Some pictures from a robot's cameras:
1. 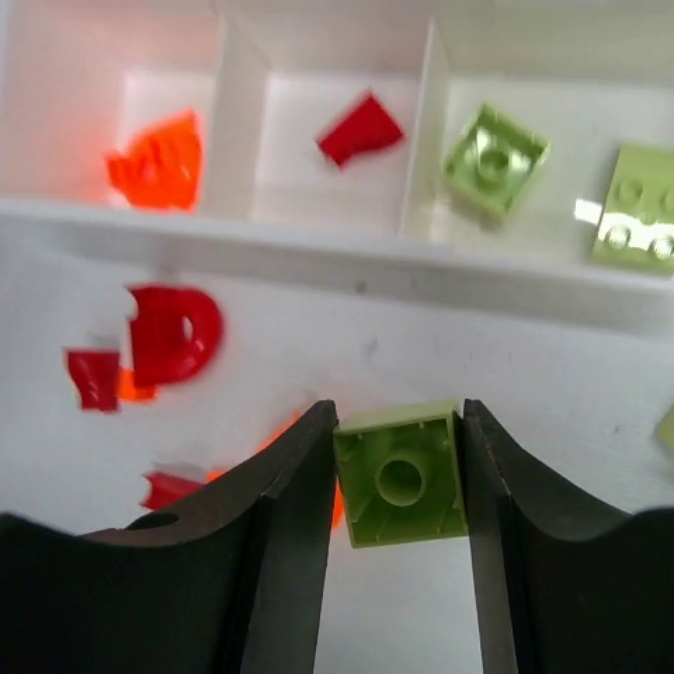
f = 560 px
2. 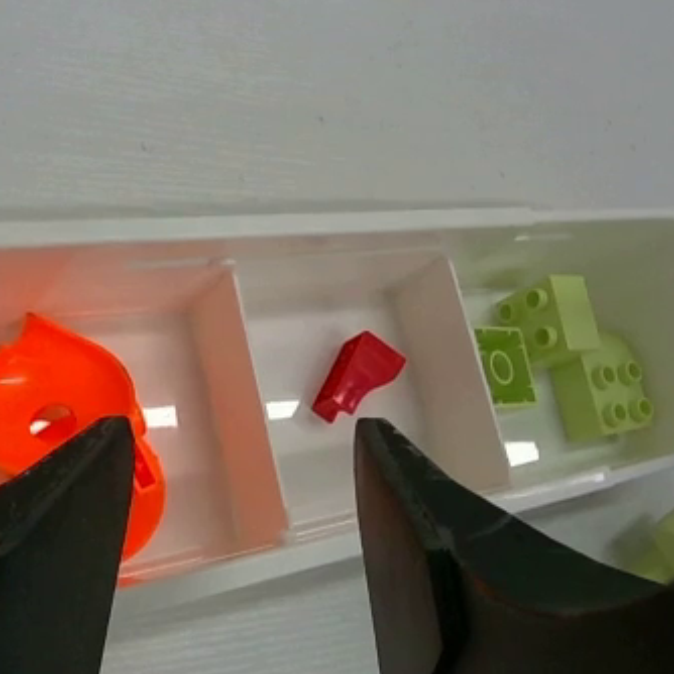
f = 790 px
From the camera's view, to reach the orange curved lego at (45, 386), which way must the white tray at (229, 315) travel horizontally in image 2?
left
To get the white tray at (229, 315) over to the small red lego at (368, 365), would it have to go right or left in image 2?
right
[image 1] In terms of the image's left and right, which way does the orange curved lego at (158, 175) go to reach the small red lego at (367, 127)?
right
